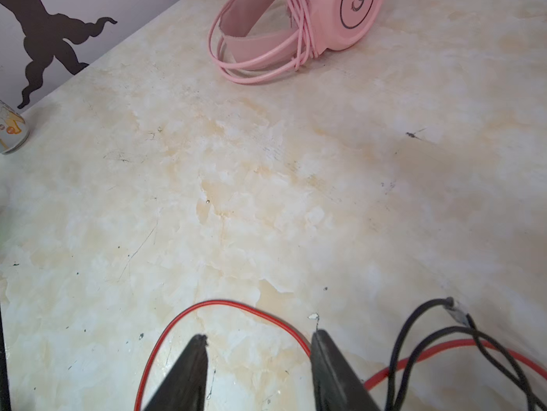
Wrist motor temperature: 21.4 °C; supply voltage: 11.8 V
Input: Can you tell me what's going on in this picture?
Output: A dark two-fingered gripper hovers over a marbled cream surface with pink headphones at the top, red and black cables near the bottom, and part of a can at the left edge.
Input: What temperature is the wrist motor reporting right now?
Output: The wrist motor is reporting 21.4 °C.
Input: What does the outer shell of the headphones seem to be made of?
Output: It seems to be made of smooth plastic.
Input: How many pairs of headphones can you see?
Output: Just one pair.
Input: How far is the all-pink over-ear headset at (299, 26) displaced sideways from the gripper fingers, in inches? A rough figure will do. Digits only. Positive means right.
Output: 2
